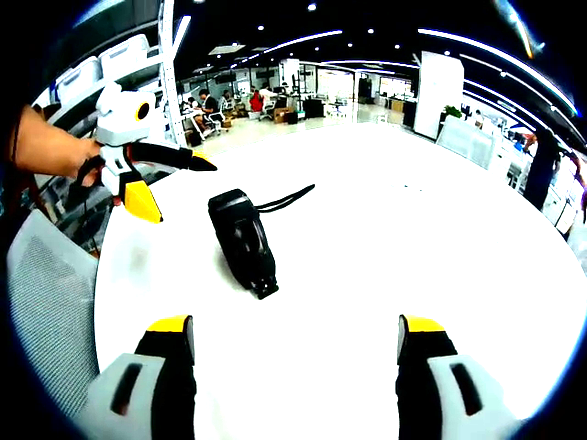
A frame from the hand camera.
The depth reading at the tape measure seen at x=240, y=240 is seventeen centimetres.
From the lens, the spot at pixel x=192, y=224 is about twenty-nine centimetres away.
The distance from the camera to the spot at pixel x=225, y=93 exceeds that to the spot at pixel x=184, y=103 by one hundred thirty-two centimetres.
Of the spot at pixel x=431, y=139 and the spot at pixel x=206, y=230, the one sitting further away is the spot at pixel x=431, y=139.
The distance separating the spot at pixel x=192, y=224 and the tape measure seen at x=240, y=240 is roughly seventeen centimetres.
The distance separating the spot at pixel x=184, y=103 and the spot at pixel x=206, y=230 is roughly four hundred sixty-four centimetres.
